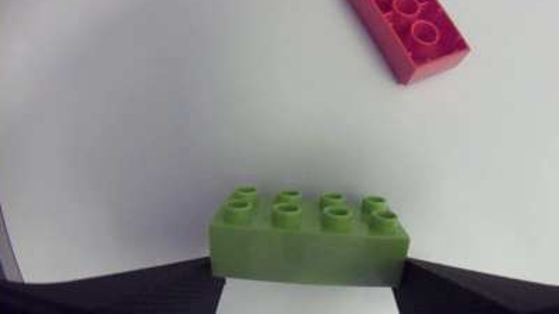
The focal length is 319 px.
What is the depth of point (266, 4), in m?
0.15
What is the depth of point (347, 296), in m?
0.13
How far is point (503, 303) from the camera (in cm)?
5.2
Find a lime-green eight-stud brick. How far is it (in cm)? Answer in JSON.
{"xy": [309, 239], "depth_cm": 10.2}
